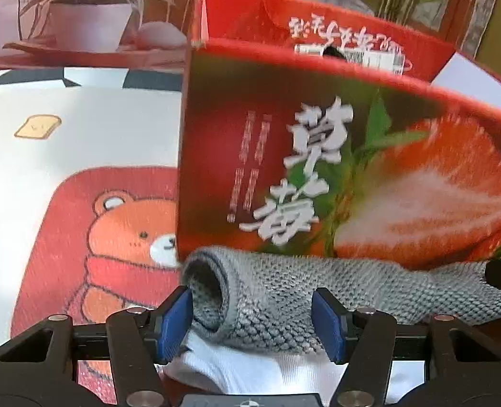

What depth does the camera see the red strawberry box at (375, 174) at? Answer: 17.4 centimeters.
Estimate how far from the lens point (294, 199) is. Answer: 18.0 centimeters.
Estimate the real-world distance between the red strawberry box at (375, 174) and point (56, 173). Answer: 22.6 centimeters.
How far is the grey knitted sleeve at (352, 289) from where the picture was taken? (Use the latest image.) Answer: 17.2 centimeters.
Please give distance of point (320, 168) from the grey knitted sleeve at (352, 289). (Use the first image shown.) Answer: 6.3 centimeters.
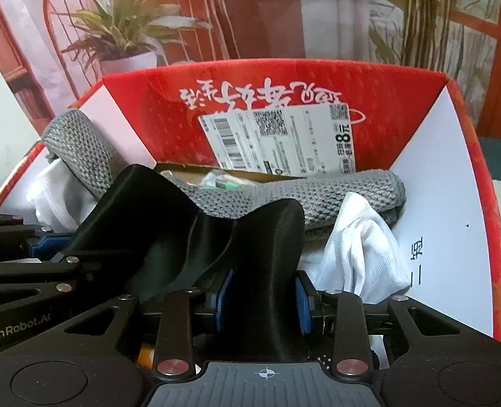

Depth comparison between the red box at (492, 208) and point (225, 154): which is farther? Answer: Point (225, 154).
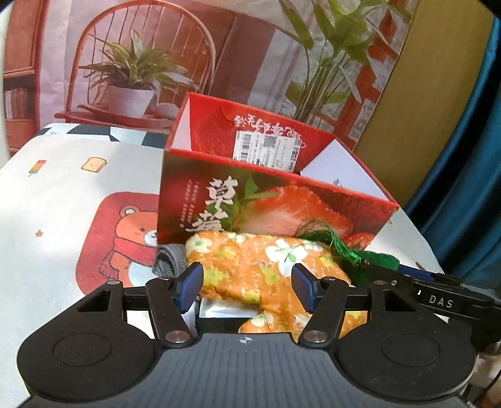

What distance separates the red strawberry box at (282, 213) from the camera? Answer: 25.4 centimeters.
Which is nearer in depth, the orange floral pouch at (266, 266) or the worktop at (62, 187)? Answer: The orange floral pouch.
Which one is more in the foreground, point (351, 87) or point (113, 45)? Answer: Point (113, 45).
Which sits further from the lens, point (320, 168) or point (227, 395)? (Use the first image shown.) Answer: Point (320, 168).
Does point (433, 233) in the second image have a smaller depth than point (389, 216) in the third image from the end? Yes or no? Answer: Yes.
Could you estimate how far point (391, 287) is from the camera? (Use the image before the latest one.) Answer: 14.2 centimeters.
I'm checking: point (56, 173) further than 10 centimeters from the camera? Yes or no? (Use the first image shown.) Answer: Yes.
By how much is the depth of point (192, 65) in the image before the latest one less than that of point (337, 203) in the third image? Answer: 3.8 centimeters.
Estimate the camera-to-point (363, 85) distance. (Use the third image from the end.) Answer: 14.1 centimeters.
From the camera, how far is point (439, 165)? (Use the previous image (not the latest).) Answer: 15.0 centimeters.
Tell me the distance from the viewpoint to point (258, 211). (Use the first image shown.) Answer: 18.3 centimeters.
